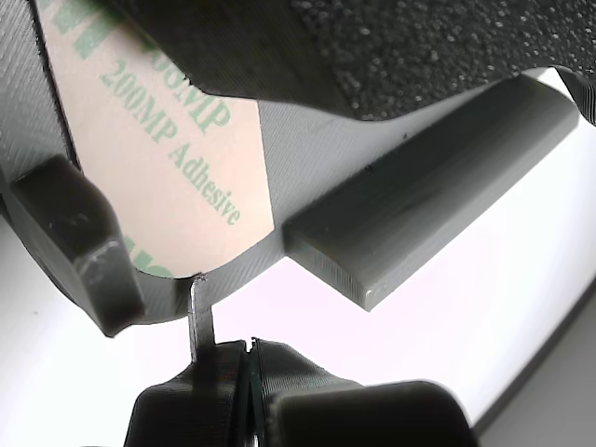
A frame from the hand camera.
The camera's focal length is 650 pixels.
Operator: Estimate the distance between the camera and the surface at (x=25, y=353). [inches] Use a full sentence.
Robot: The camera is separated from the surface at (x=25, y=353) by 6.0 inches.
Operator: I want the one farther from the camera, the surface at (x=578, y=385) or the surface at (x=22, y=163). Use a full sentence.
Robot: Seen from the camera, of the surface at (x=578, y=385) and the surface at (x=22, y=163) the further one is the surface at (x=578, y=385).
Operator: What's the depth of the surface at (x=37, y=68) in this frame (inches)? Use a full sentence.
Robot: The surface at (x=37, y=68) appears at a camera distance of 2.7 inches.
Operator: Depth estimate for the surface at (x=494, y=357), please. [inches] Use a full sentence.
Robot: The z-distance from the camera to the surface at (x=494, y=357) is 19.2 inches.
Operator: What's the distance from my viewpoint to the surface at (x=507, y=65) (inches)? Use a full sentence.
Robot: In camera coordinates, the surface at (x=507, y=65) has a depth of 2.5 inches.
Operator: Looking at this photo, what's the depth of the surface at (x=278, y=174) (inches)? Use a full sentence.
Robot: The estimated depth of the surface at (x=278, y=174) from the camera is 4.4 inches.
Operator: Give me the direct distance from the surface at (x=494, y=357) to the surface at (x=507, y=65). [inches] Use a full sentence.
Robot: The surface at (x=494, y=357) and the surface at (x=507, y=65) sit about 18.0 inches from each other.
